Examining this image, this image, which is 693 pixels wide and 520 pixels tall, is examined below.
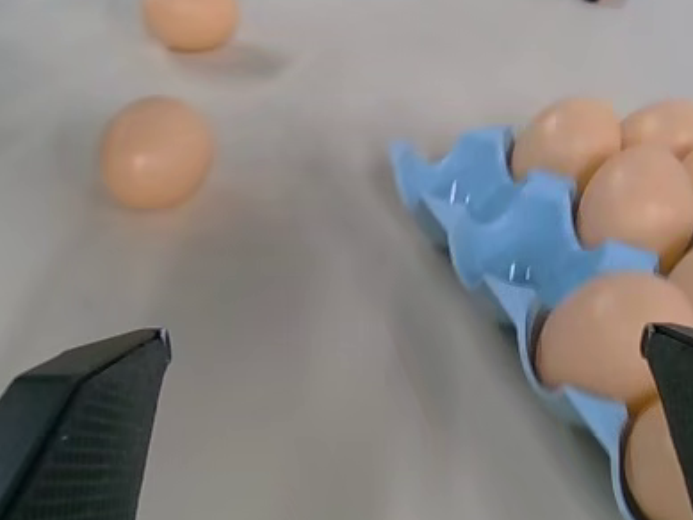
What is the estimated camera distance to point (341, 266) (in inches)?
10.53

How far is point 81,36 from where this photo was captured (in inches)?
15.26

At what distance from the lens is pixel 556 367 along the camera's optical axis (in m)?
0.201

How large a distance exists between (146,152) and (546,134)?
0.154 metres

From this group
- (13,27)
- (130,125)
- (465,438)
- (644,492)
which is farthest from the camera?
(13,27)

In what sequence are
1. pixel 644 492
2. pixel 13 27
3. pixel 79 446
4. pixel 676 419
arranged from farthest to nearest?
pixel 13 27 → pixel 644 492 → pixel 676 419 → pixel 79 446

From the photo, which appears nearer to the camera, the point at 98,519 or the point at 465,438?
the point at 98,519

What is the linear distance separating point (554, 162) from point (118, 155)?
0.540ft

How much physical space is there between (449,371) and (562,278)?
51mm

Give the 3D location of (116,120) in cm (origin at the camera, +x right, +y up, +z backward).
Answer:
(-8.6, 5.3, -27.0)

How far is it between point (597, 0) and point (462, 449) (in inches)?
16.10

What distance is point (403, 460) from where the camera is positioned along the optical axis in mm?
204

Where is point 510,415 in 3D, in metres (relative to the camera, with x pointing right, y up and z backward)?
(0.053, -0.050, -0.221)

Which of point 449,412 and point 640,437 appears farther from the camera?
point 449,412

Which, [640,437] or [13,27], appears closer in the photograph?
[640,437]

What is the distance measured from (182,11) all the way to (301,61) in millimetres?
67

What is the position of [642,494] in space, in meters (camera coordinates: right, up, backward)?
(0.076, -0.060, -0.173)

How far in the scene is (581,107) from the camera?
0.918 feet

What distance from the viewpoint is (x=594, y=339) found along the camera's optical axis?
0.643ft

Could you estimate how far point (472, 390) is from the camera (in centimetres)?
22.7

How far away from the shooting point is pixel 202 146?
10.87 inches

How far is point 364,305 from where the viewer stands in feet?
0.829

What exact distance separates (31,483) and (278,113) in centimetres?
29.8
